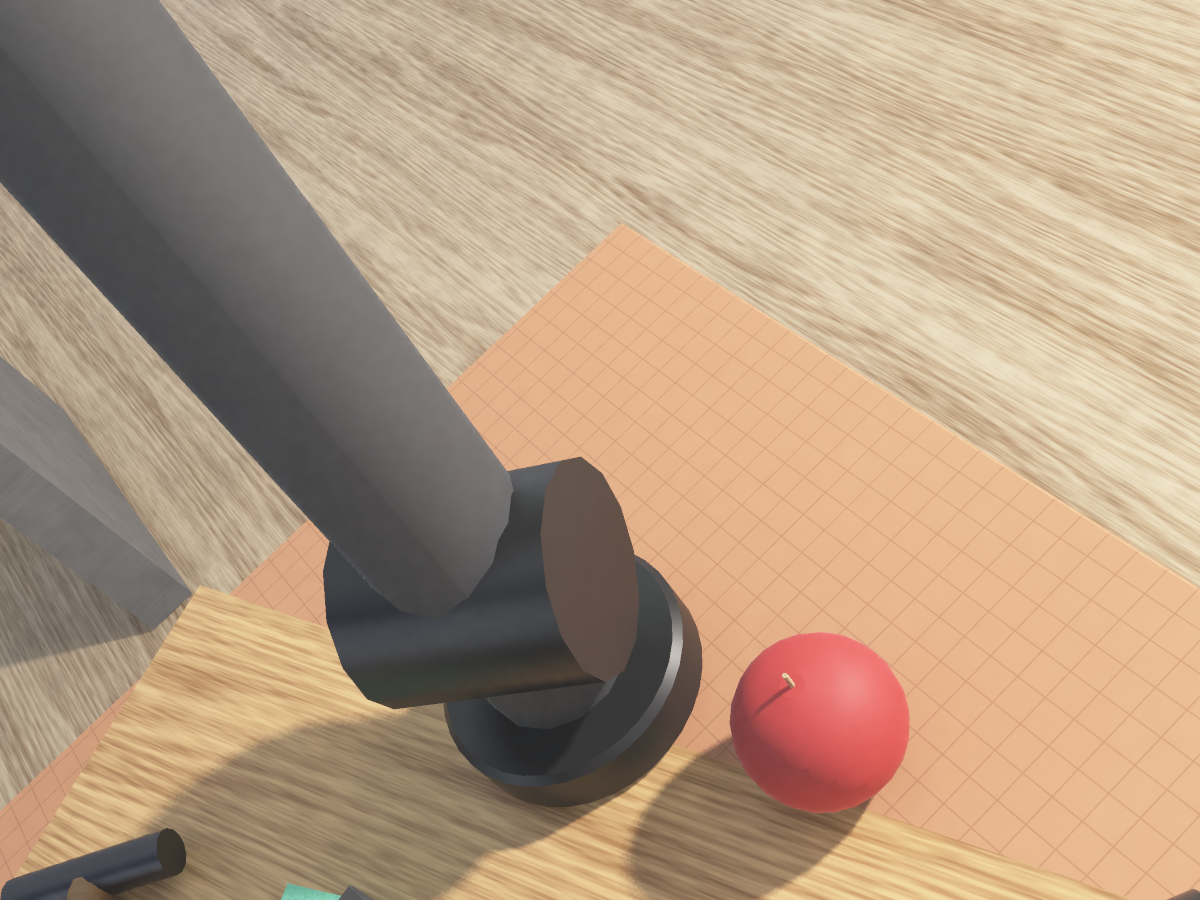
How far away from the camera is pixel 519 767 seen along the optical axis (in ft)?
2.436

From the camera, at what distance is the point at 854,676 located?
2.142 ft

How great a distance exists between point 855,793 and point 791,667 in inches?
2.42

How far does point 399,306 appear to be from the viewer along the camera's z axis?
6.715 feet

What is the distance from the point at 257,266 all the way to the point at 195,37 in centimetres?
242.6

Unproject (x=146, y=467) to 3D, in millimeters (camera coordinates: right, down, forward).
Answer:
(-640, 25, 2087)

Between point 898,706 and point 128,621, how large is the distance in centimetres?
146.7

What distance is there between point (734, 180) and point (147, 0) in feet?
4.775

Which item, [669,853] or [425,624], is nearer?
[425,624]

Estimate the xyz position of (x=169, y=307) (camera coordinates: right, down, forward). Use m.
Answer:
(-0.155, -0.051, 0.532)

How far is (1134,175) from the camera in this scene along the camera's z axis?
1621 millimetres

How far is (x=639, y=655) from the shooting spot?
750mm

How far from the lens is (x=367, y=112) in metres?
2.363

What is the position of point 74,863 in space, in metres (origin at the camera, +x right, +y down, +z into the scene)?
(-0.301, 0.237, 0.848)

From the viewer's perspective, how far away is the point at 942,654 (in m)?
0.717

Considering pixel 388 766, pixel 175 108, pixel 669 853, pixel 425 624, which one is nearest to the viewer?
pixel 175 108

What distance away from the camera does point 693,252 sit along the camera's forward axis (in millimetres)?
1854

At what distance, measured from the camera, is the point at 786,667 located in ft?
2.173

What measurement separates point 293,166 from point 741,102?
2.570 ft

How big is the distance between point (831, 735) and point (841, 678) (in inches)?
1.02

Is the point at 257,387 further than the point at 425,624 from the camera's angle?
No

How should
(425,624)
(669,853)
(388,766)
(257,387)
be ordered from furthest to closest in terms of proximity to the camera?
(388,766), (669,853), (425,624), (257,387)
